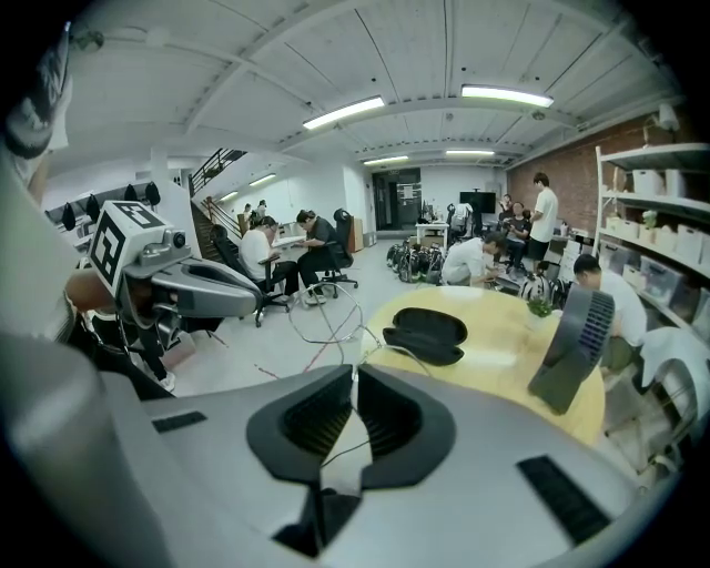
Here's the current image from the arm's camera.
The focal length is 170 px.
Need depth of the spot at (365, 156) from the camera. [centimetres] The spot at (365, 156) lies at roughly 403.9 centimetres from the camera.
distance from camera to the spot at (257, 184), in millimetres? The camera sees the spot at (257, 184) at a depth of 4545 millimetres.
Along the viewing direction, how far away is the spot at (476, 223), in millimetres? Measured from the camera, the spot at (476, 223) is 4636 millimetres away.
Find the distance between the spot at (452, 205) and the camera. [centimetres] The distance between the lens and the spot at (452, 205) is 302.6 centimetres.
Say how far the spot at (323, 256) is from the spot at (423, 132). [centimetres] Between the spot at (323, 256) and the spot at (423, 132), the distance is 370.3 centimetres.
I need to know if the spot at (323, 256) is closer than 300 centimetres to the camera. yep
